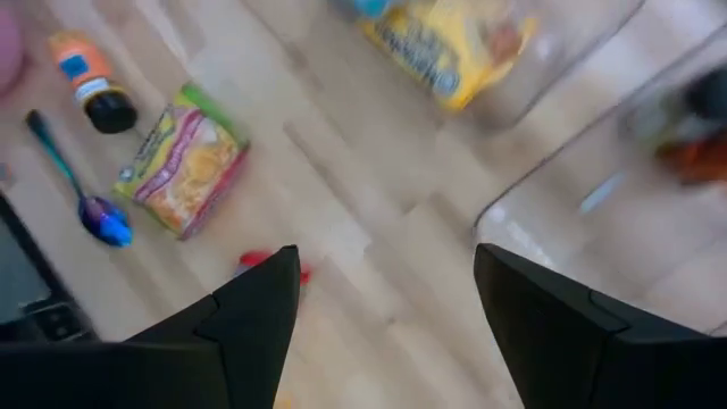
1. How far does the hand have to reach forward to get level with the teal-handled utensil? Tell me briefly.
The teal-handled utensil is 28 centimeters ahead.
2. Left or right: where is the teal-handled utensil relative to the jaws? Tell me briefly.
Pretty sure it's left.
